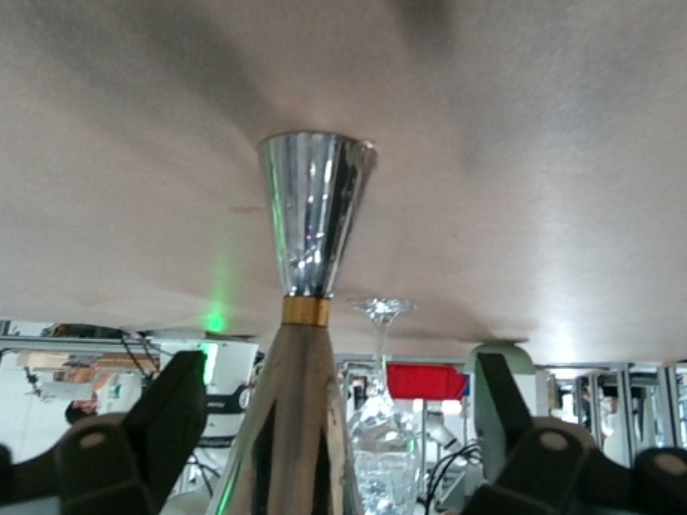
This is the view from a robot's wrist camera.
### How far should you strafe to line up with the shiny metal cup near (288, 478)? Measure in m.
Left 0.012 meters.

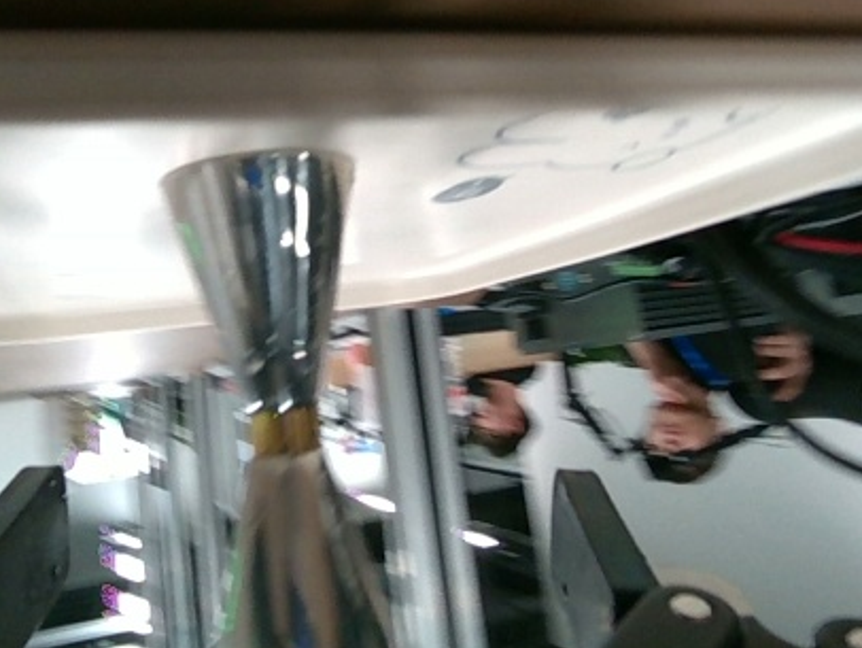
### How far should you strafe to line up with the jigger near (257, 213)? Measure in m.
Left 0.007 meters.

